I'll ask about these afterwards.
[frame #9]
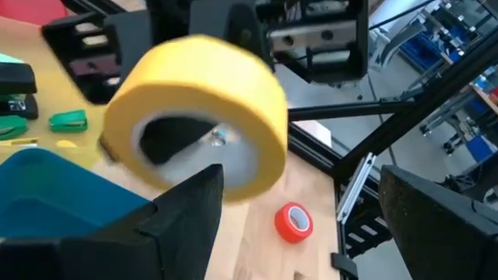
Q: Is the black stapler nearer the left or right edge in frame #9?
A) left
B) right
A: A) left
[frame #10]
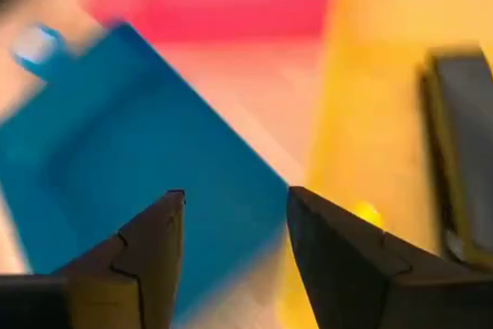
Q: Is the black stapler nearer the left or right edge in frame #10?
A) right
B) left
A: A) right
